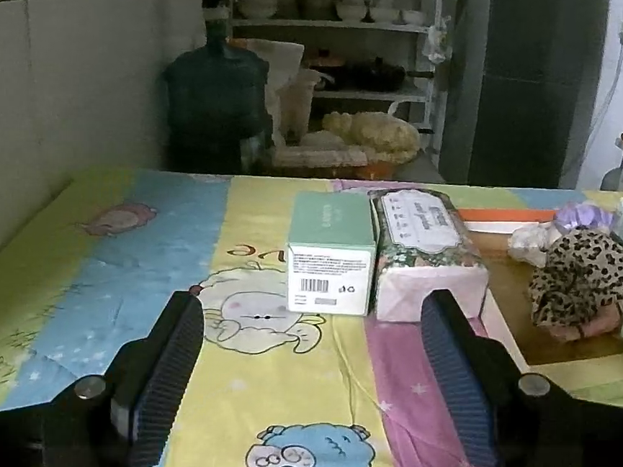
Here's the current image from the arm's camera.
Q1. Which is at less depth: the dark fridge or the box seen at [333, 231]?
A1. box

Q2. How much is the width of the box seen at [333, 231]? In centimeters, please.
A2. 6.3

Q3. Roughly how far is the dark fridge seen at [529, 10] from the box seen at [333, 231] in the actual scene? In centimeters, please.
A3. 192.3

